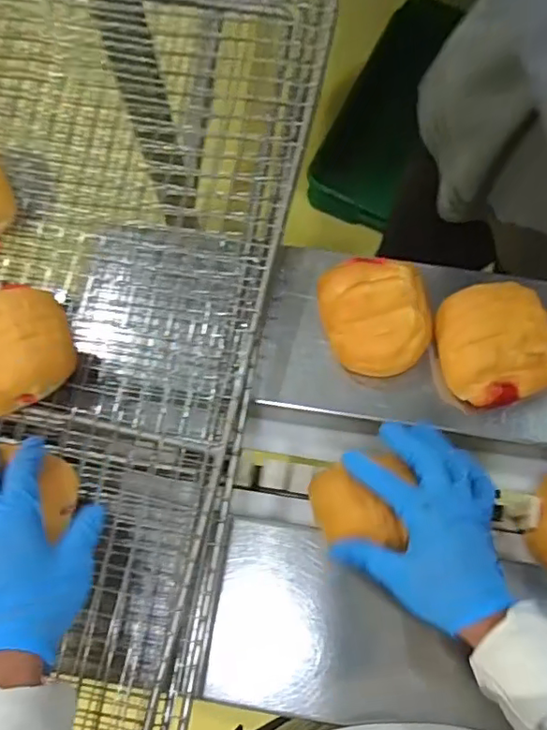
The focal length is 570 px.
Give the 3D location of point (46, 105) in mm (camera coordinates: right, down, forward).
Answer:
(-212, -227, 615)

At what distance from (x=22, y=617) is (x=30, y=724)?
6.4 cm

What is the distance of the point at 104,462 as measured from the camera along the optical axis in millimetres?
466

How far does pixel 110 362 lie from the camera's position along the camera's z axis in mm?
502

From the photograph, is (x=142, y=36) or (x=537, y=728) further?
(x=142, y=36)

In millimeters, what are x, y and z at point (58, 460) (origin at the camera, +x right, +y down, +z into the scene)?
(-166, 78, 438)

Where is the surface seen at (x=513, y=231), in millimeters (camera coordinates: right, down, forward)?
(249, -126, 642)

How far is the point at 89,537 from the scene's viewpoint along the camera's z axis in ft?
1.279

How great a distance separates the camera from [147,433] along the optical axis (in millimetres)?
470

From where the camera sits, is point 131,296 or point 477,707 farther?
point 131,296

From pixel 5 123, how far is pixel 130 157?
124 mm

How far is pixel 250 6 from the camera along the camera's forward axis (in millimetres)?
619

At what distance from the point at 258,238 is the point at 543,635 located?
1.289 ft

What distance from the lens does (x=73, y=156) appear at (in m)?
0.592

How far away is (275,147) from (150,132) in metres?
0.119

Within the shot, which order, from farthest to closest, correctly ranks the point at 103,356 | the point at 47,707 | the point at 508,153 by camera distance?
the point at 508,153 → the point at 103,356 → the point at 47,707

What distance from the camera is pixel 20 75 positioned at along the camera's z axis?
0.627 m

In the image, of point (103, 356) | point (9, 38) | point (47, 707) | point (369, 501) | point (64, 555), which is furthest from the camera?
point (9, 38)

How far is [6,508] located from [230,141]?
0.381 meters

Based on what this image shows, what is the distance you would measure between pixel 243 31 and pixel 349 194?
3.394 ft

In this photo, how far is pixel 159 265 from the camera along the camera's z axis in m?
0.547

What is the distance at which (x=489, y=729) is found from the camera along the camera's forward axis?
39.3 cm

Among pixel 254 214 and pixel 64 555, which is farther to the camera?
pixel 254 214
